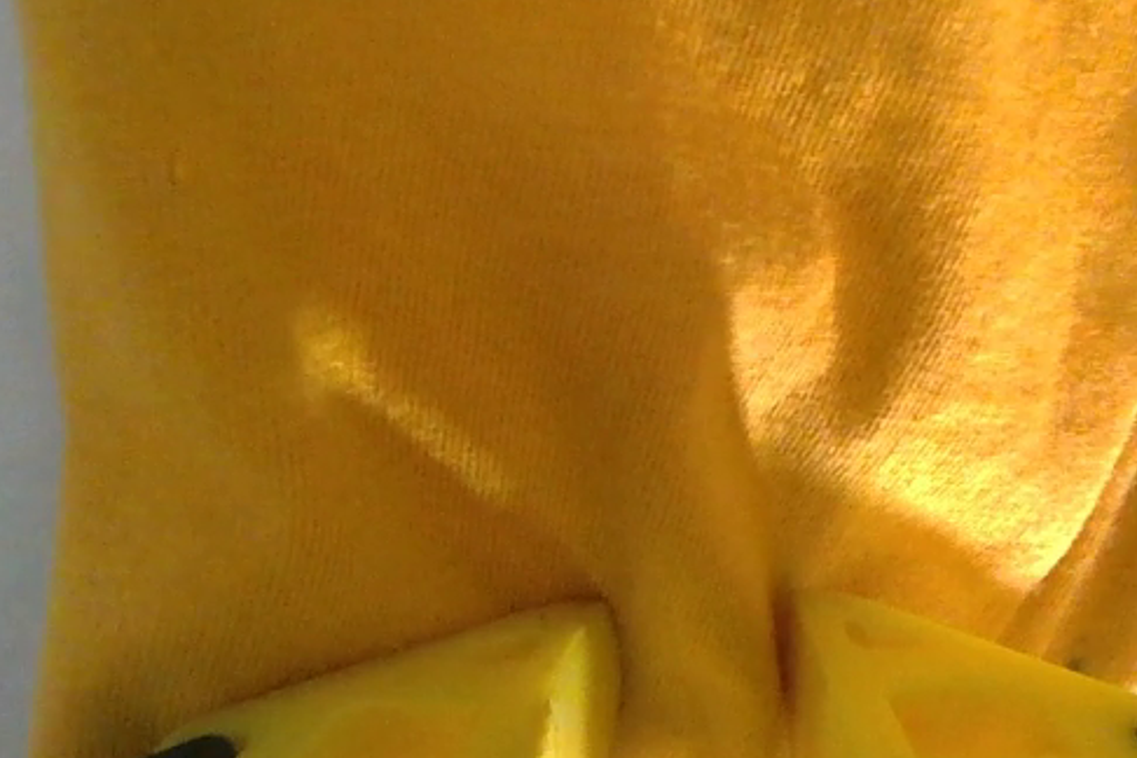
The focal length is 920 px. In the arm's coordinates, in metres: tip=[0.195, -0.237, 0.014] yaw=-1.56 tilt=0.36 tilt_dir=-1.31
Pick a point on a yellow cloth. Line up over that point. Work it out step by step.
Yellow cloth: at (686, 204)
Spot straight below the gripper: (681, 638)
Error right in the picture ≈ 0.000 m
Error up in the picture ≈ 0.047 m
Picture right, in the arm's axes = (cos(yaw), sin(yaw)) = (cos(-1.56), sin(-1.56)) = (0.011, -1.000)
Picture up, in the arm's axes = (-sin(yaw), cos(yaw)) = (1.000, 0.011)
Move = error right × picture right + error up × picture up = 0.000 × (0.011, -1.000) + 0.047 × (1.000, 0.011) = (0.047, 0.001) m
Goal = tip + move = (0.195, -0.237) + (0.047, 0.001) = (0.242, -0.236) m
Distance to move = √(0.047² + 0.001²) = 0.047 m
Lined up before the move (within 0.02 m)? 0.047 ≥ 0.02, so no
